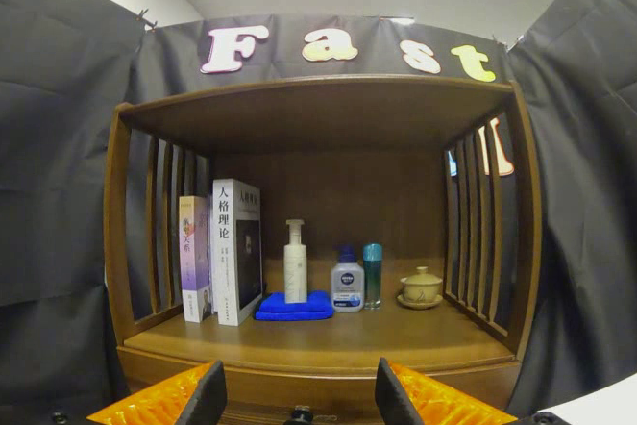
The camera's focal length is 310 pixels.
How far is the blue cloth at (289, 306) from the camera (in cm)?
53.0
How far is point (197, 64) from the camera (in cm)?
116.8
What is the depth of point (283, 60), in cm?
118.3
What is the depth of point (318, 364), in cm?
35.1
